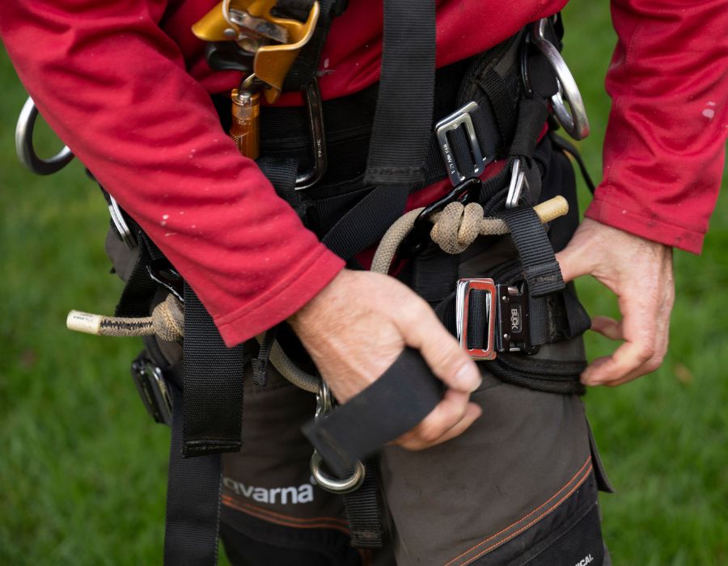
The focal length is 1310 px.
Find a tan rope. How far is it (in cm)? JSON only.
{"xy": [442, 233], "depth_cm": 98.0}
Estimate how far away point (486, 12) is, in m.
0.969
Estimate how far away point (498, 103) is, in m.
1.026
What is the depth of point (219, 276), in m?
0.912
